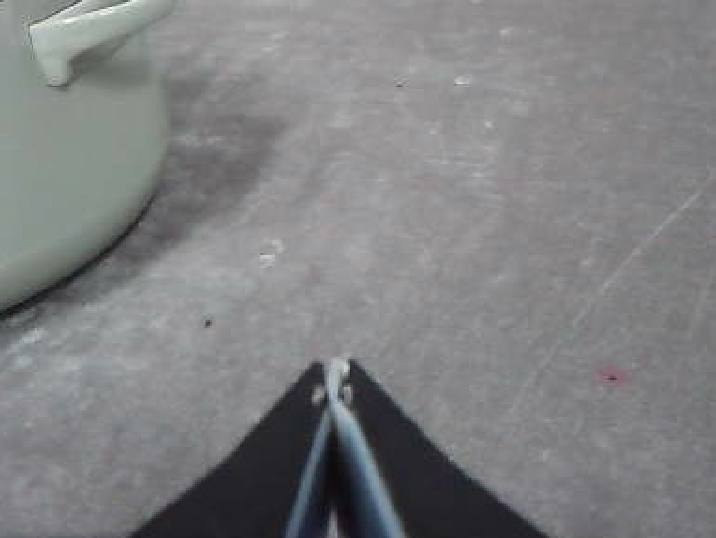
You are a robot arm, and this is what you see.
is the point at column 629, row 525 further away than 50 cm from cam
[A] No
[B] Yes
[A]
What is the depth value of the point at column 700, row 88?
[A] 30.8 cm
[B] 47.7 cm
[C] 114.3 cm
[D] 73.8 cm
[B]
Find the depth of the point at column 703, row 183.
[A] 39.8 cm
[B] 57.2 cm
[A]
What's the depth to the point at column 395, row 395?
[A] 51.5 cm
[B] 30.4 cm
[B]
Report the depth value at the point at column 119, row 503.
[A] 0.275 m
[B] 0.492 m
[A]
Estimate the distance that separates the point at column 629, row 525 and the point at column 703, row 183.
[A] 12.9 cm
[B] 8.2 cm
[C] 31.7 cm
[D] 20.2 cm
[D]
